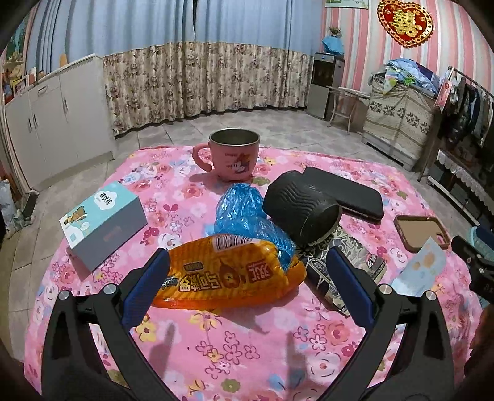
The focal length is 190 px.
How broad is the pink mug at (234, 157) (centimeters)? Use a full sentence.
Width-wise, the pink mug at (234, 157) comes in at 10.3 centimeters.
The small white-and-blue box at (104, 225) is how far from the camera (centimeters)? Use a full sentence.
The estimated depth of the small white-and-blue box at (104, 225) from the camera is 16.7 centimeters.
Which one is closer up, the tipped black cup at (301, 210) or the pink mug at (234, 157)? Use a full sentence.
The nearer to the camera, of the tipped black cup at (301, 210) and the pink mug at (234, 157), is the tipped black cup.
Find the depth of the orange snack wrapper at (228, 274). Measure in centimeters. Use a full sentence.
Relative to the camera, the orange snack wrapper at (228, 274) sits at a depth of 13.9 centimeters.
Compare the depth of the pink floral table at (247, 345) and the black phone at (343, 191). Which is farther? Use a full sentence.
In terms of distance to the camera, between the pink floral table at (247, 345) and the black phone at (343, 191) the larger belongs to the black phone.
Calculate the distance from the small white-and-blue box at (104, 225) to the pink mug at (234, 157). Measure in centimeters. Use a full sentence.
Measured point to point, the small white-and-blue box at (104, 225) and the pink mug at (234, 157) are 19.5 centimeters apart.
